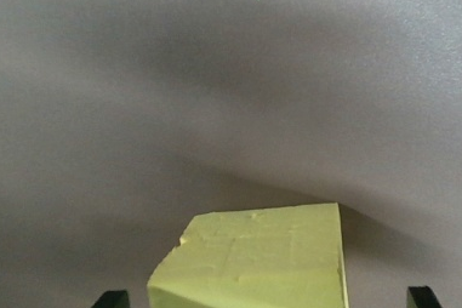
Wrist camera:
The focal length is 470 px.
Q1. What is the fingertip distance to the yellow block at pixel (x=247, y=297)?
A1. About 2.5 centimeters

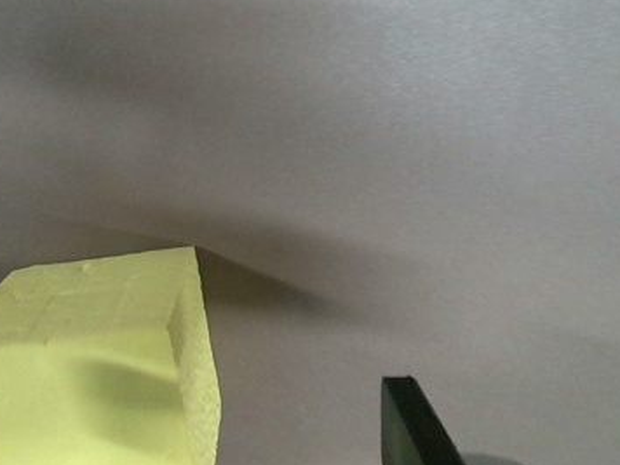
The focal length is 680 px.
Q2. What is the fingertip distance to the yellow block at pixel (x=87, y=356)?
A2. About 2.5 centimeters

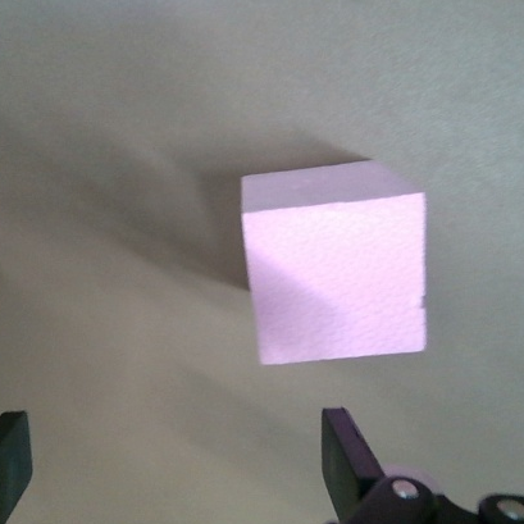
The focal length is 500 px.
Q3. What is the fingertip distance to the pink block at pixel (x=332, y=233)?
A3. About 7.9 centimeters

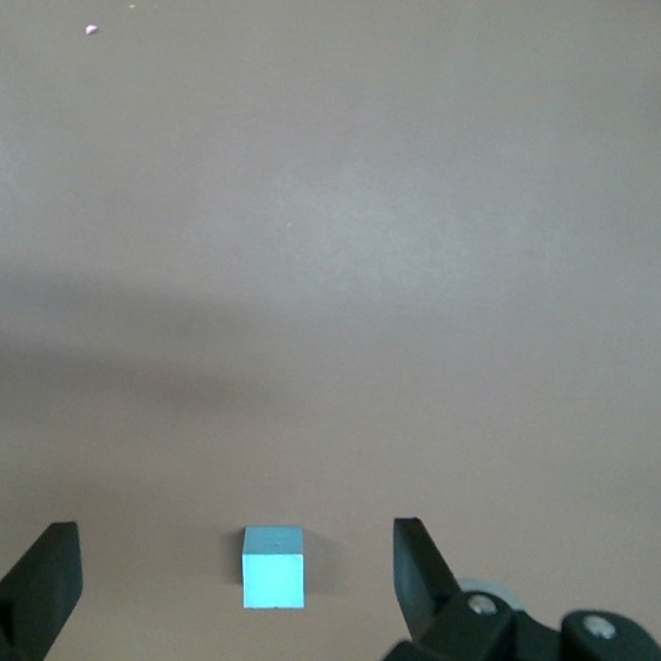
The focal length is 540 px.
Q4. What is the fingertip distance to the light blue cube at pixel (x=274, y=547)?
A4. About 41.3 centimeters

